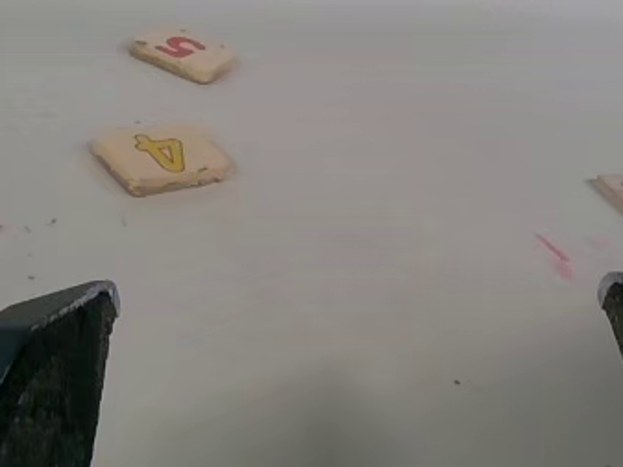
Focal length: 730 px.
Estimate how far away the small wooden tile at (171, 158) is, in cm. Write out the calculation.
True size ≈ 3.6 cm
Edges: (106, 165), (221, 153)
Size in pixels = sqrt((221 - 106)^2 + (165 - 153)^2) = 116 px
Depth = focal length * true size / size in pixels = 730 * 3.6 / 116 = 22.7 cm
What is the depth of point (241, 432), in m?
0.14
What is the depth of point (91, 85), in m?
0.24
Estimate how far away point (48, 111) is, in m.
0.22
